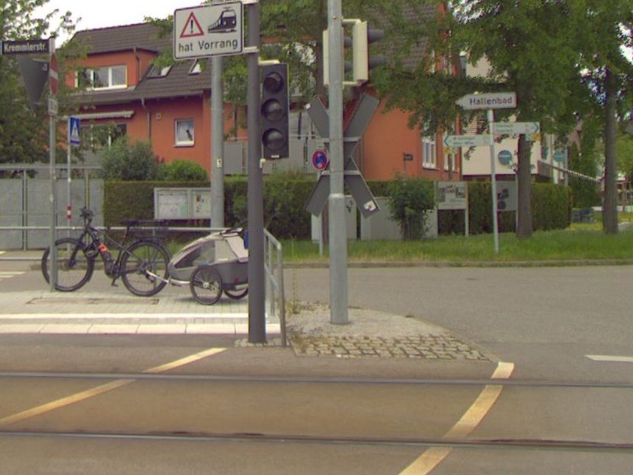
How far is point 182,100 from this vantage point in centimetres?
3569

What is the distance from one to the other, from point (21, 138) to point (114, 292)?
16.9m

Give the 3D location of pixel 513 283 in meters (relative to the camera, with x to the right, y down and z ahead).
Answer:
(2.92, 0.65, 13.98)

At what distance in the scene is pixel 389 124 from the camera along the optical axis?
103 feet

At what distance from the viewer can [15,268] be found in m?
16.6

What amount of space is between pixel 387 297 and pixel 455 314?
1.66 metres

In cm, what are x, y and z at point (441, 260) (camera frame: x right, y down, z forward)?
(244, 42, 1828)

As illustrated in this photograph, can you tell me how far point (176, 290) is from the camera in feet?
37.1

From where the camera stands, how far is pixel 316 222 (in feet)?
71.9

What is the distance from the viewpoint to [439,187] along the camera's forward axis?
23949mm

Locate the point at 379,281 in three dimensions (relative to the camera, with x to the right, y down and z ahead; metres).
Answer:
(0.94, 0.66, 14.12)

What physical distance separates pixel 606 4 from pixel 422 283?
30.6 feet

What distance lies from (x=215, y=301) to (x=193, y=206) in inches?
501

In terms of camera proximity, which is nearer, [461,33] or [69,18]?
[461,33]

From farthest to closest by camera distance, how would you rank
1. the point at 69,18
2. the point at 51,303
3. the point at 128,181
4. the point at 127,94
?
the point at 127,94, the point at 69,18, the point at 128,181, the point at 51,303

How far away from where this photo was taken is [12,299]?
401 inches

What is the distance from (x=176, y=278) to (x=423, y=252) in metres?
9.03

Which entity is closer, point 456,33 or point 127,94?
point 456,33

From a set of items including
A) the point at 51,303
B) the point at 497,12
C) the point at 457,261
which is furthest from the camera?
the point at 497,12

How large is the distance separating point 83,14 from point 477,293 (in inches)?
766

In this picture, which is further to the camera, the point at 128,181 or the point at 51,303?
the point at 128,181

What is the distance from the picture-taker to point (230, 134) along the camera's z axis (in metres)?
33.3

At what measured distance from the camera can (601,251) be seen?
20.0 meters
